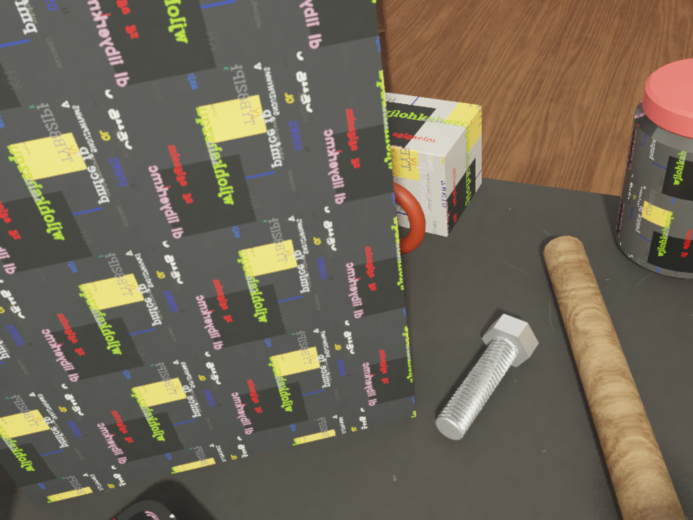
* **sensor-to-bolt at pixel (487, 373) distance:** 364 mm
* **sensor-to-point at (69, 324) distance:** 288 mm
* **sensor-to-point at (569, 330) distance:** 384 mm
* **sensor-to-point at (459, 136) distance:** 457 mm
